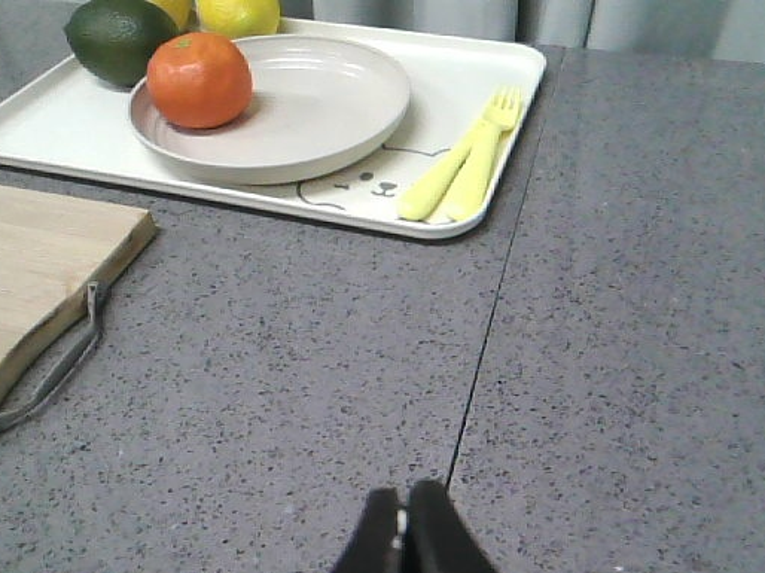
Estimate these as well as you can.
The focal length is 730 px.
Question: Suppose the image is cut down the middle and the two halves trade places. Would the part of the cutting board at 17,253 then sit in the left-hand half?
Answer: no

Question: Suppose the cutting board at 17,253 gets bumped rightward in the photo. Does that move it toward the centre?
Answer: yes

